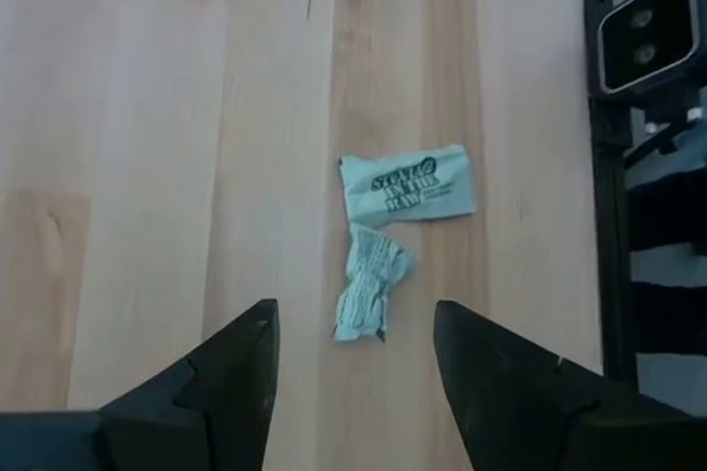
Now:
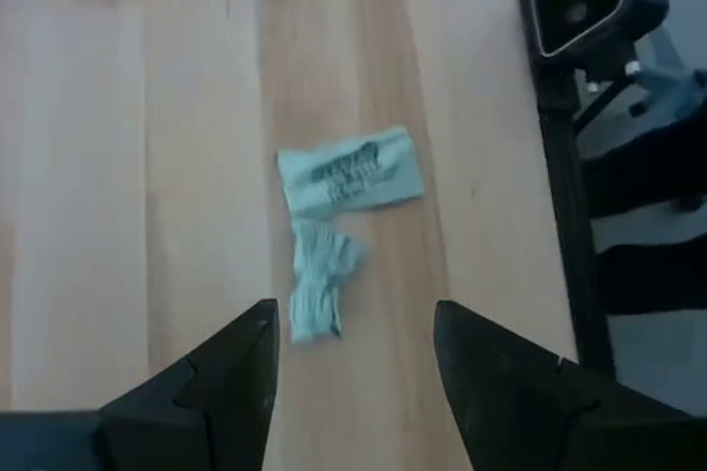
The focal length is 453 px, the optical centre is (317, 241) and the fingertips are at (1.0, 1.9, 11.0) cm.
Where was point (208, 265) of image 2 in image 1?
[266, 258]
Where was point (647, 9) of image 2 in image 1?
out of view
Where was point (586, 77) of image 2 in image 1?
[645, 117]
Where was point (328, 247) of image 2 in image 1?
[383, 254]
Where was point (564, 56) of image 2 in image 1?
[625, 94]
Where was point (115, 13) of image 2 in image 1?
[204, 11]
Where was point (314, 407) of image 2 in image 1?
[351, 406]
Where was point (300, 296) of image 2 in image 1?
[350, 298]
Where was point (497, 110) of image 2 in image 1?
[552, 139]
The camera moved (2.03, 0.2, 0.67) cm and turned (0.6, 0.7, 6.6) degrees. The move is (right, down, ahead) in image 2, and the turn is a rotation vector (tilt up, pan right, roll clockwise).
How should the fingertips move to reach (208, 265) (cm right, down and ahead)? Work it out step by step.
Same point in image 1: (266, 258)
Lens distortion: small
Without the rotation = (266, 258) rotated by (-0.6, -0.7, -6.6) degrees = (263, 269)
Parallax in x = 263 - 208 = 55 px
Pixels from centre = 263 - 317 = -54 px
Depth = (focal length * move right - pixels from centre * move ahead) / parallax = (453 * 2.03 - (-54) * 0.67) / 55 = (919.59 - (-36.18)) / 55 = 955.77 / 55 = 17.4 cm
Right of the camera = (x - centre x) * depth / focal length = (208 - 317) * 17.4 / 453 = -4.2 cm
Down from the camera = (y - centre y) * depth / focal length = (265 - 241) * 17.4 / 453 = 0.9 cm
From the fingertips = (right, down, depth) - fingertips = (-4.2, 0.9, 17.4) - (1.0, 1.9, 11.0) = (-5.2, -1.0, 6.4) cm
If I closed now, would that point be between the fingertips? no
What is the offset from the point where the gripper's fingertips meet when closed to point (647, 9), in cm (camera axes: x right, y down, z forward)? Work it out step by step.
Same point in image 1: out of view, so can't triangulate
Depth by eye: about 18.4 cm
Right of the camera: about 13.6 cm
Down from the camera: about -9.6 cm
From the fingertips = (right, down, depth) - fingertips = (13.6, -9.6, 18.4) - (1.0, 1.9, 11.0) = (12.6, -11.5, 7.4) cm
If I closed now, would that point be between the fingertips? no
